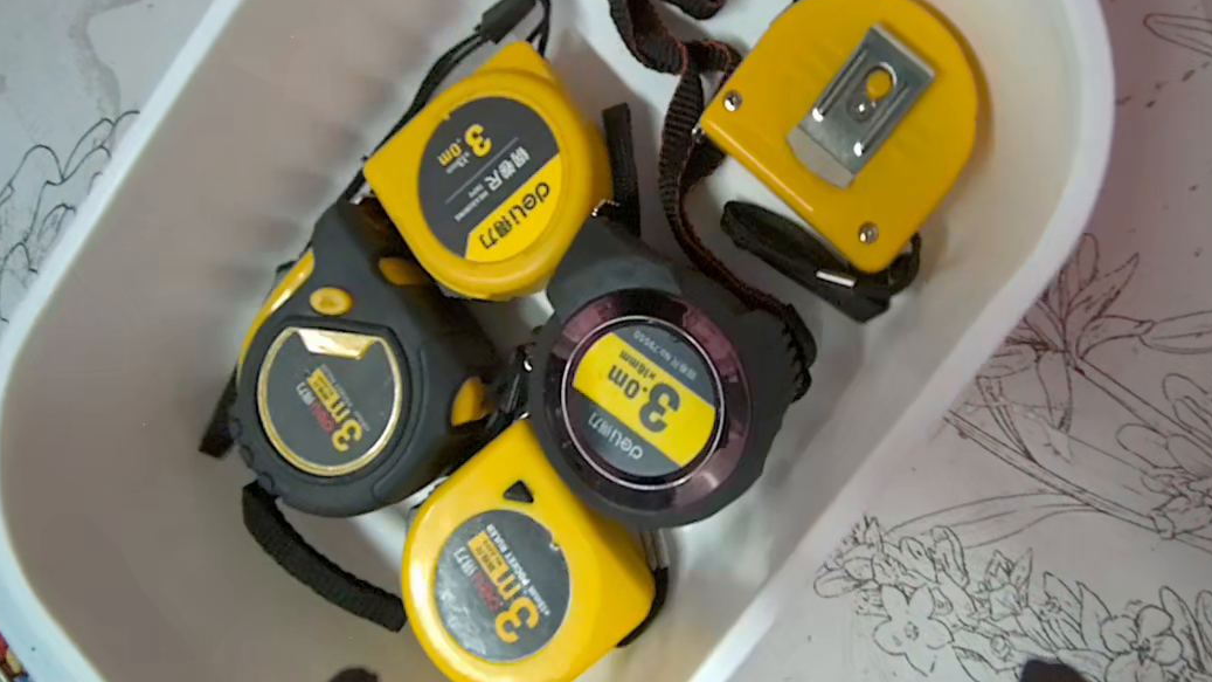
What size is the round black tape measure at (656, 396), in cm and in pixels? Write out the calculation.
Actual span ≈ 6.0 cm
Edge pixels: (544, 329), (764, 461)
Apparent span = sqrt((764 - 544)^2 + (461 - 329)^2) = 257 px
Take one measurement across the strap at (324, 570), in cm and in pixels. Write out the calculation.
Actual span ≈ 5.6 cm
Edge pixels: (242, 504), (399, 630)
Apparent span = sqrt((399 - 242)^2 + (630 - 504)^2) = 201 px
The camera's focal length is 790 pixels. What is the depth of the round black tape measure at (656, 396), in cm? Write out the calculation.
Depth = focal length * actual span / apparent span = 790 * 6.0 / 257 = 18.4 cm
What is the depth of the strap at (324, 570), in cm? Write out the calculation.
Depth = focal length * actual span / apparent span = 790 * 5.6 / 201 = 22.0 cm
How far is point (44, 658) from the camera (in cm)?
25.5
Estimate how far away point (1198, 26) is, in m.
0.20
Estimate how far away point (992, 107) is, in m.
0.19
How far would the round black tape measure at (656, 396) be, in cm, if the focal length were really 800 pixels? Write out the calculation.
Depth = focal length * actual span / apparent span = 800 * 6.0 / 257 = 18.7 cm
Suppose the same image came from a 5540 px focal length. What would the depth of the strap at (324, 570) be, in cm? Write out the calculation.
Depth = focal length * actual span / apparent span = 5540 * 5.6 / 201 = 154.3 cm
